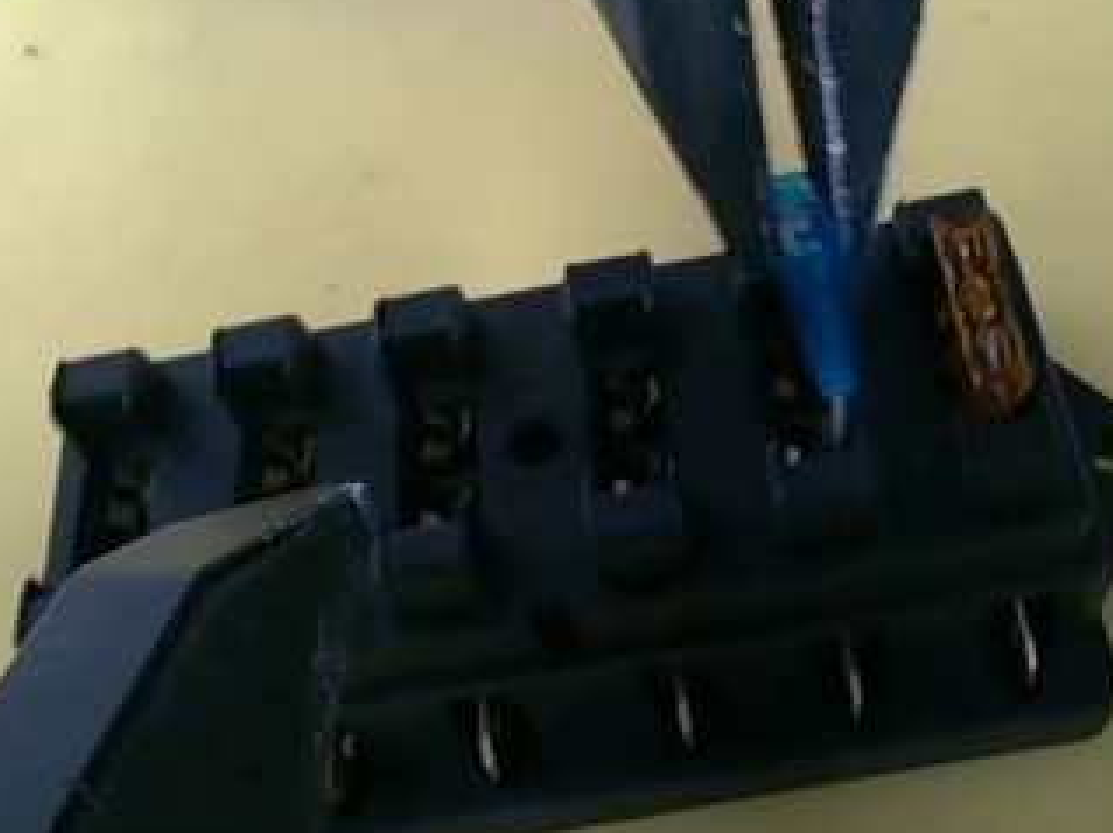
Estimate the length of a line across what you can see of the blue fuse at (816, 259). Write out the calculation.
Actual size ≈ 1.8 cm
Endpoints: (812, 183), (824, 396)
Size in the image = √((824 - 812)² + (396 - 183)²) = 213 px
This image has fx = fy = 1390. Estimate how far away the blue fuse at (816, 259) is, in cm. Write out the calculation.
Distance = focal length · actual size / size in the image = 1390 · 1.8 / 213 = 11.7 cm
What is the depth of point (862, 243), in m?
0.11
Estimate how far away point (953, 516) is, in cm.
10.9
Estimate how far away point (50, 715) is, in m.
0.07
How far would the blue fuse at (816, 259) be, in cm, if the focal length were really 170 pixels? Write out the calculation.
Distance = focal length · actual size / size in the image = 170 · 1.8 / 213 = 1.4 cm
